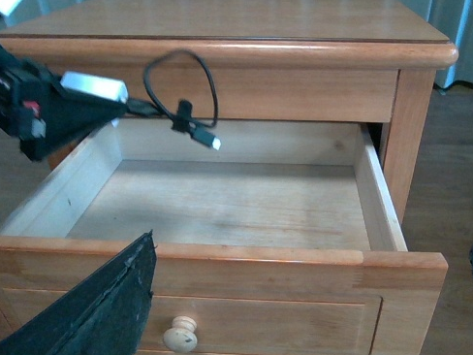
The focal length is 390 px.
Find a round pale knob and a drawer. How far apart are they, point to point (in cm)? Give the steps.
Round pale knob: pixel (180, 339), depth ≈ 27.7 cm
Drawer: pixel (295, 274), depth ≈ 26.2 cm
Gap across the image ≈ 9.7 cm
Depth gap = 27.7 - 26.2 = 1.5 cm
Distance = √(gap across the image² + depth gap²) = √(9.7² + 1.5²) = 9.8 cm
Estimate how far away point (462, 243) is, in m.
0.833
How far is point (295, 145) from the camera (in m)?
0.532
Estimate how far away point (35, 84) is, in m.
0.253
